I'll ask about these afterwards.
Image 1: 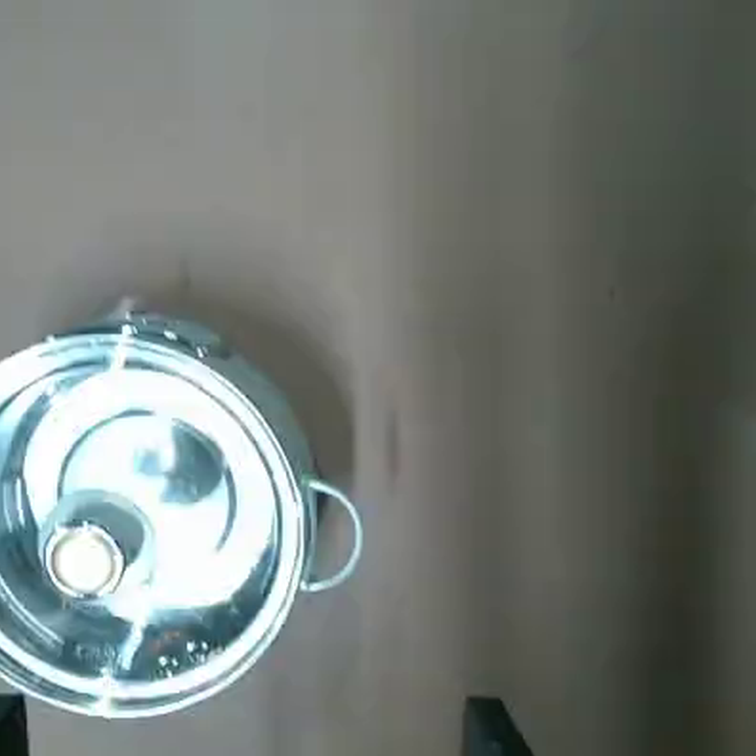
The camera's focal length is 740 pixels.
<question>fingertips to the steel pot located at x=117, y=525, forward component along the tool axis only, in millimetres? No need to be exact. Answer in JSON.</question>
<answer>{"result_mm": 270}</answer>
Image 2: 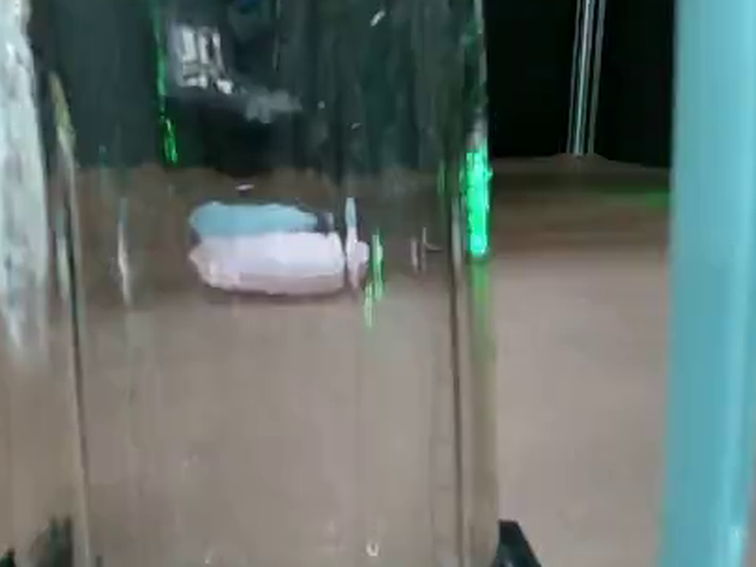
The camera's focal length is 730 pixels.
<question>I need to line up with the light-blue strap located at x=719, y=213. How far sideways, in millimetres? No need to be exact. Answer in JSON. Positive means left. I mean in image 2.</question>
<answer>{"left_mm": -56}</answer>
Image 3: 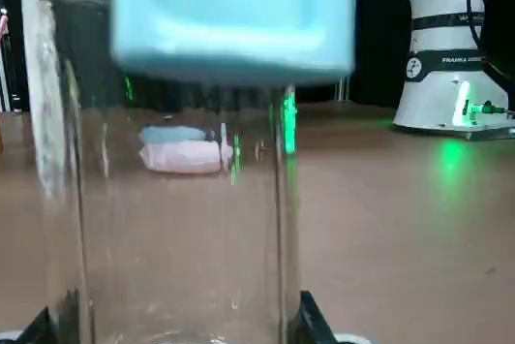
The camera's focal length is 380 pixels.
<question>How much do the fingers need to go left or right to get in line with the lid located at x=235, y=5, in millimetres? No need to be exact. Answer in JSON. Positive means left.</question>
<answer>{"left_mm": -15}</answer>
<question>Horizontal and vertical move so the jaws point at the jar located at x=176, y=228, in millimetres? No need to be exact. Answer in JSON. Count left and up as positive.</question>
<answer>{"left_mm": 2, "up_mm": 36}</answer>
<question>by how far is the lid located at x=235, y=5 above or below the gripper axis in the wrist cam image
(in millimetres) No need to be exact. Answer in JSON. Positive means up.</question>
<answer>{"up_mm": 97}</answer>
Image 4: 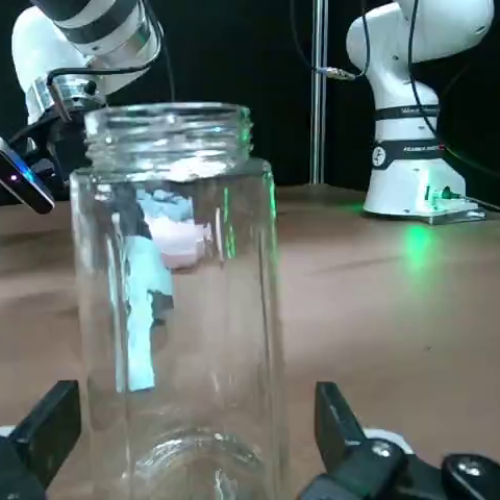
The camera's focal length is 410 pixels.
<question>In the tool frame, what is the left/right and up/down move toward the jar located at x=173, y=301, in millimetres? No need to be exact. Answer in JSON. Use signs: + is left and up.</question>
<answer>{"left_mm": 6, "up_mm": 41}</answer>
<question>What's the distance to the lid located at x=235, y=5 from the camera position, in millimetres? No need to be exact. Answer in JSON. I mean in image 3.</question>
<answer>{"result_mm": 83}</answer>
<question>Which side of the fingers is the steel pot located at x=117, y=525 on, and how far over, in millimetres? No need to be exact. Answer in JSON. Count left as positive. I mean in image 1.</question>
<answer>{"left_mm": 96}</answer>
